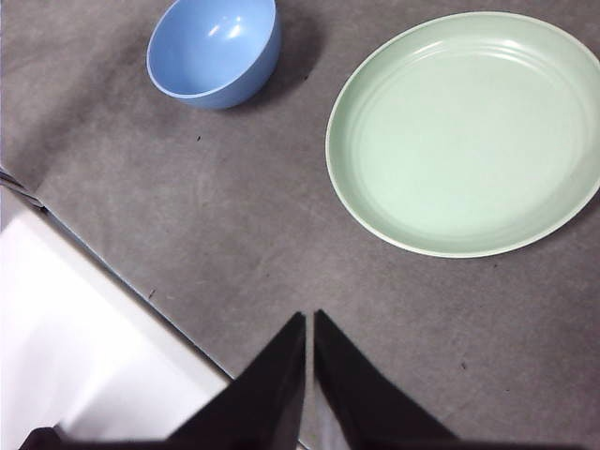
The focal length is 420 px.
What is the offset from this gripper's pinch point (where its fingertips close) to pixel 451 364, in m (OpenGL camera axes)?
(0.095, -0.064, -0.159)

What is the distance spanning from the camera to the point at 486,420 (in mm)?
265

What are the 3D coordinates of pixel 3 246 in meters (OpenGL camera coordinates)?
(-0.337, -0.025, -0.470)

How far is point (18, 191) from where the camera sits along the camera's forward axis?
500mm

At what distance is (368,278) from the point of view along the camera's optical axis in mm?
320

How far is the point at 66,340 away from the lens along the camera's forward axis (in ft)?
1.301

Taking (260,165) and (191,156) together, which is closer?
(260,165)

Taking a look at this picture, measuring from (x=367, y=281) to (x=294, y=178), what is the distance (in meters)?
0.114

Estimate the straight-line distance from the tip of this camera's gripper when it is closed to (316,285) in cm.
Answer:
21.1

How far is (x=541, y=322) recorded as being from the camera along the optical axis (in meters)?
0.272

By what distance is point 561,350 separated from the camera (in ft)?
0.866

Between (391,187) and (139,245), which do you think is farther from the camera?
(139,245)

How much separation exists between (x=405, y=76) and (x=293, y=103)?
104mm

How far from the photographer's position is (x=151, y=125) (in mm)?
456

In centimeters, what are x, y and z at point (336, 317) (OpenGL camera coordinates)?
(2.2, -7.1, -31.9)

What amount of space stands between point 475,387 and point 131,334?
0.925 ft

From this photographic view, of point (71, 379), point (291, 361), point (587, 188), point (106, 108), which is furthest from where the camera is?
point (106, 108)

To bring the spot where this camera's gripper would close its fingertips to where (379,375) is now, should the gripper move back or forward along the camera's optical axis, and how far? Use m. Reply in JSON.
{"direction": "back", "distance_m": 0.037}

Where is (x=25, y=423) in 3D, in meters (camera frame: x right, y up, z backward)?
(-0.255, -0.181, -0.382)

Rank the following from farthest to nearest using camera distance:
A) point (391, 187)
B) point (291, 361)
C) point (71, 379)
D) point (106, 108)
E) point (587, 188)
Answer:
point (106, 108) → point (71, 379) → point (391, 187) → point (587, 188) → point (291, 361)

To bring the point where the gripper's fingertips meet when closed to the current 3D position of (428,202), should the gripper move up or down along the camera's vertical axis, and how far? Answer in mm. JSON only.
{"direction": "up", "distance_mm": 46}

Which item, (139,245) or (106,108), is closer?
(139,245)

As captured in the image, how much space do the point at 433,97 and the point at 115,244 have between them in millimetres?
324

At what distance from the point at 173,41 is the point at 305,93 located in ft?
0.500

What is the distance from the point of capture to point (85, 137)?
0.485 m

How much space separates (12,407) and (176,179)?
0.859 feet

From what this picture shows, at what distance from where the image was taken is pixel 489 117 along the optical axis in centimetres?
32.7
